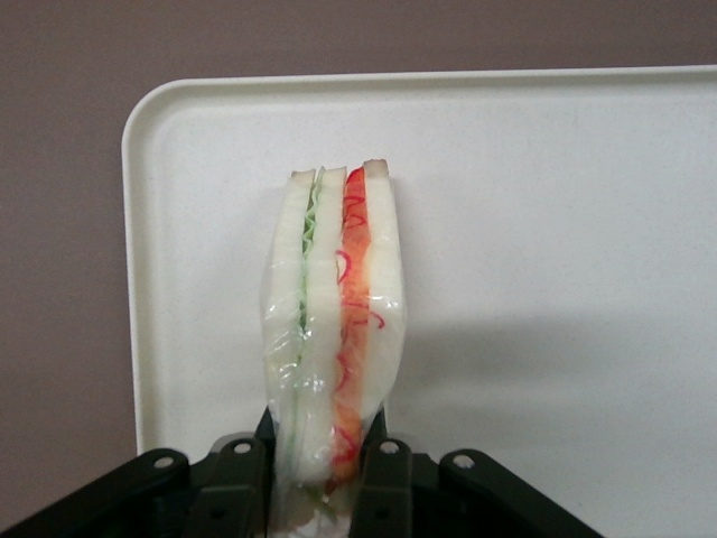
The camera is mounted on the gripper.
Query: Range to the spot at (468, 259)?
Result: Close to 22.8 cm.
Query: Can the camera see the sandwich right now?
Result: yes
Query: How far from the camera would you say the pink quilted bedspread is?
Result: I can't find the pink quilted bedspread in this picture.
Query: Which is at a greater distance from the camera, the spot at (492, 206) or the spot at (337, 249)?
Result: It would be the spot at (492, 206).
